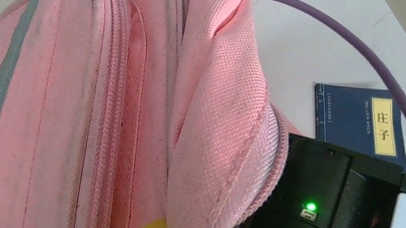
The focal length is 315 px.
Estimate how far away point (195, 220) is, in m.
0.069
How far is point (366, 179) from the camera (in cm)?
16.3
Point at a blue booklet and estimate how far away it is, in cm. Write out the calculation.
Position in the image: (361, 122)
Endpoints: (315, 122), (402, 131)
Span in pixels = √((402 − 315)² + (131 − 122)²) = 87 px
Actual span ≈ 13.4 cm
Depth = focal length × actual span ÷ span in pixels = 315 × 13.4 ÷ 87 = 48.5 cm
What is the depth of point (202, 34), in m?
0.092
